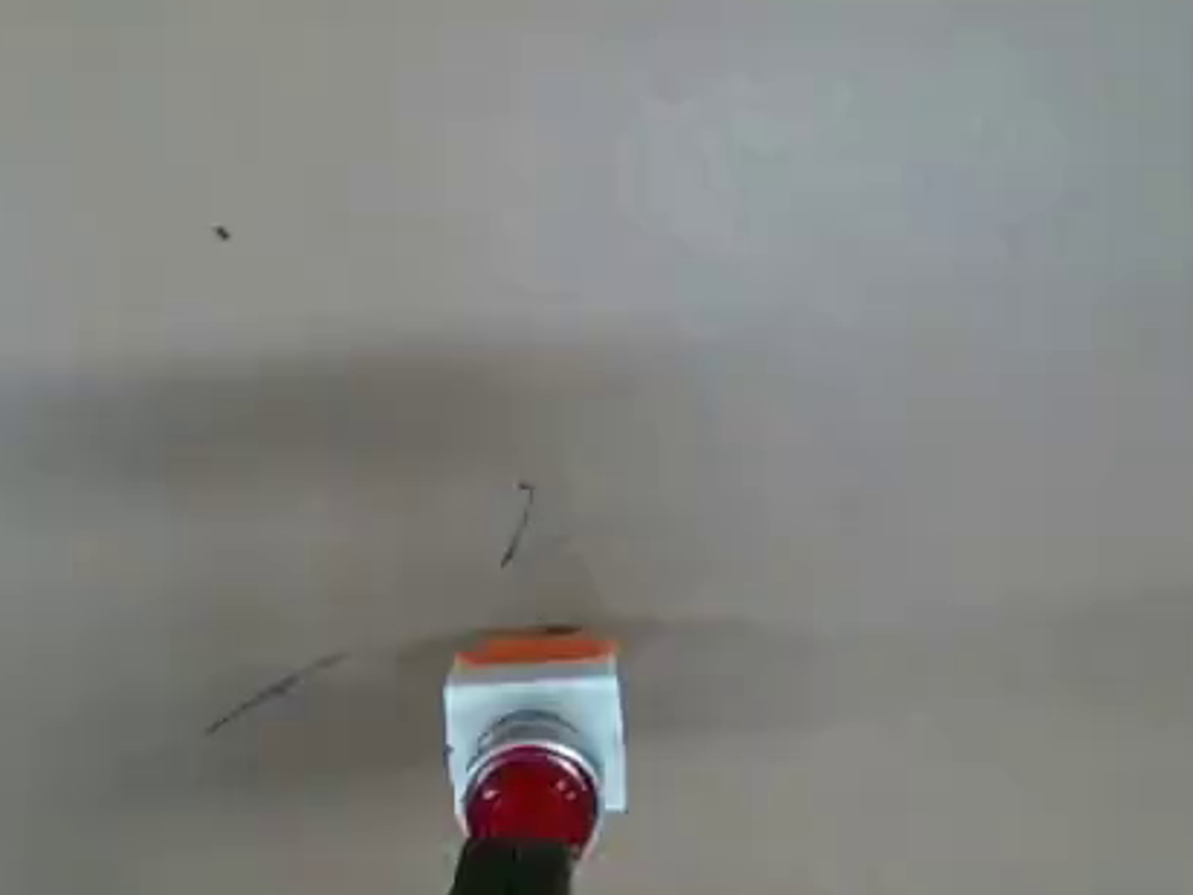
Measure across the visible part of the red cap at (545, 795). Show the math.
True size ~ 2.4 cm
Opposite edges: (472, 785), (598, 803)
Size in the image = sqrt((598 - 472)**2 + (803 - 785)**2) = 127 px
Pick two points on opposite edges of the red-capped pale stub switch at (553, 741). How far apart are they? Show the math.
True size ~ 3.6 cm
Opposite edges: (447, 741), (621, 741)
Size in the image = 621 - 447 = 174 px
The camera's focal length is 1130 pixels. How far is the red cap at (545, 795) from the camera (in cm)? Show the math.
Depth = focal length * true size / size in the image = 1130 * 2.4 / 127 = 21.4 cm
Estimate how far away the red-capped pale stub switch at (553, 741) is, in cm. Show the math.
Depth = focal length * true size / size in the image = 1130 * 3.6 / 174 = 23.4 cm
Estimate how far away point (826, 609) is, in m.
0.277
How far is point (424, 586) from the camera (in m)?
0.275
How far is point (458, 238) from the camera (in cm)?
26.2
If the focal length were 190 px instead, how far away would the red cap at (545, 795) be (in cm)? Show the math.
Depth = focal length * true size / size in the image = 190 * 2.4 / 127 = 3.6 cm
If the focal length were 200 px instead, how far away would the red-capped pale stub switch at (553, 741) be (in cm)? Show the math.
Depth = focal length * true size / size in the image = 200 * 3.6 / 174 = 4.1 cm
